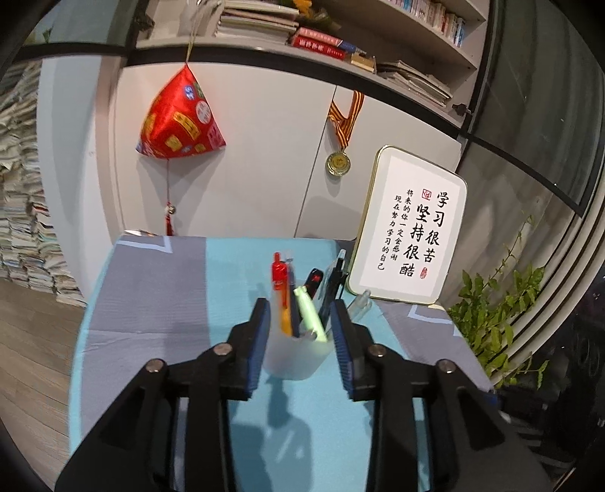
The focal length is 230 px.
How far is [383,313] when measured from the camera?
13.37 inches

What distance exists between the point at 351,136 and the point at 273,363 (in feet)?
1.77

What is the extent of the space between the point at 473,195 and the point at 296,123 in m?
0.69

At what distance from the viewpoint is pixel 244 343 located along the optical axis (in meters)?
0.08

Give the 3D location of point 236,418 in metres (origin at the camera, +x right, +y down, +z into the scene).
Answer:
(-0.066, 0.168, 0.175)

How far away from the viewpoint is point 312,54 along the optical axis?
398mm

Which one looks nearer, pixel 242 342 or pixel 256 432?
pixel 242 342

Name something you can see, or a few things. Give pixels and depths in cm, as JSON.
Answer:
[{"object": "red-capped pen", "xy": [279, 274], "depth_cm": 18.6}, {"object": "frosted white pen cup", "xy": [293, 356], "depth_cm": 18.7}, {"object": "striped ribbon", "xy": [343, 128], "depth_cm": 51.3}, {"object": "blue-and-grey cloth", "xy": [159, 303], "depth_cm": 25.1}, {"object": "pale green pen", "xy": [308, 312], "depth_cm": 18.9}, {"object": "black pen", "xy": [335, 280], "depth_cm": 20.4}]

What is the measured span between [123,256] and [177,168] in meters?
0.28

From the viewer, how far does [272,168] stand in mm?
546

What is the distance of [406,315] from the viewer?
0.34 m

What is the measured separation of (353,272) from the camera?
1.144 feet

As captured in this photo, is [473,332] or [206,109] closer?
[206,109]

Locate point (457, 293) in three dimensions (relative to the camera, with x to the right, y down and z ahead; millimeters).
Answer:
(606, 182, 759)

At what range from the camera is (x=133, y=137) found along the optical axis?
1.267 feet

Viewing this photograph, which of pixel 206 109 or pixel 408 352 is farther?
pixel 206 109

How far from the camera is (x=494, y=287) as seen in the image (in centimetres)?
48.2

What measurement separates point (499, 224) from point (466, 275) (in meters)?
0.25
